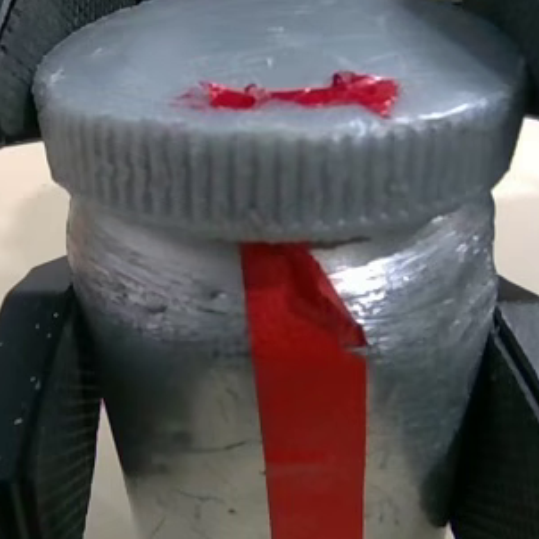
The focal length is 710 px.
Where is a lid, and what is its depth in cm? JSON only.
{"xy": [281, 129], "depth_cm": 5.6}
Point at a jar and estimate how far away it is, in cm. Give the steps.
Location: (281, 513)
Endpoints: (86, 317), (489, 317)
Size in pixels = 489 − 86 = 403 px
True size ≈ 4.1 cm
Distance from the camera = focal length × true size / size in pixels = 710 × 4.1 / 403 = 7.2 cm
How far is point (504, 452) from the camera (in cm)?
6.9
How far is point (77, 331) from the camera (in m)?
0.078
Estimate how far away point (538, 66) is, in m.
0.067
